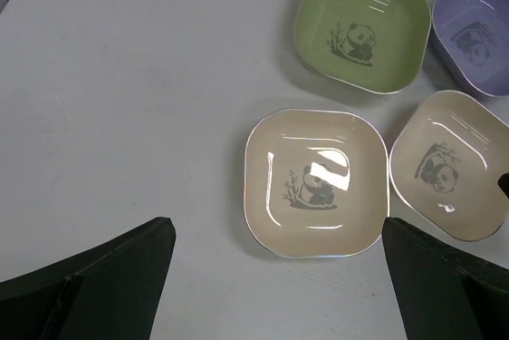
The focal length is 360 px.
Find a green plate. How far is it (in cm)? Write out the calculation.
Pixel: (363, 18)
Edges: (301, 2), (425, 47)
Span in the image = sqrt((425 - 301)^2 + (47 - 2)^2) = 132 px
Physical span ≈ 14.2 cm
Depth = focal length * physical span / span in the image = 360 * 14.2 / 132 = 38.7 cm
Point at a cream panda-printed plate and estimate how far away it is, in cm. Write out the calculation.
Pixel: (317, 176)
Edges: (316, 111), (316, 257)
Span in the image = 257 - 111 = 146 px
Physical span ≈ 15.0 cm
Depth = focal length * physical span / span in the image = 360 * 15.0 / 146 = 37.0 cm
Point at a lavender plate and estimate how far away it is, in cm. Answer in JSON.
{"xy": [496, 40], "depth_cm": 43.2}
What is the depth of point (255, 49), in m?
0.384
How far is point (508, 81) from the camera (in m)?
0.419
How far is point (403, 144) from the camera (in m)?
0.397
